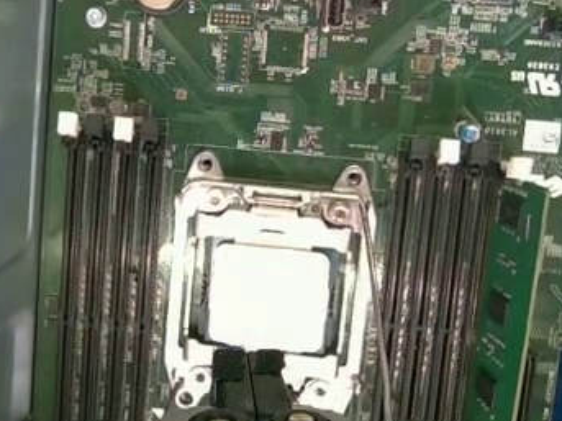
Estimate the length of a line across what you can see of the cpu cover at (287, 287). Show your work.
Actual size ~ 7.8 cm
Opposite edges: (169, 277), (375, 295)
Size in pixels = sqrt((375 - 169)**2 + (295 - 277)**2) = 207 px
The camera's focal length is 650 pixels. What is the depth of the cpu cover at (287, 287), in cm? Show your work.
Distance = focal length * actual size / size in pixels = 650 * 7.8 / 207 = 24.5 cm
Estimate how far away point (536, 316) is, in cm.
24.2
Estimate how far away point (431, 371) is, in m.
0.24
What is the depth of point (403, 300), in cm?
24.4
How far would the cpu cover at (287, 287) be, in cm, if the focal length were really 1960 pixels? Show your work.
Distance = focal length * actual size / size in pixels = 1960 * 7.8 / 207 = 73.9 cm
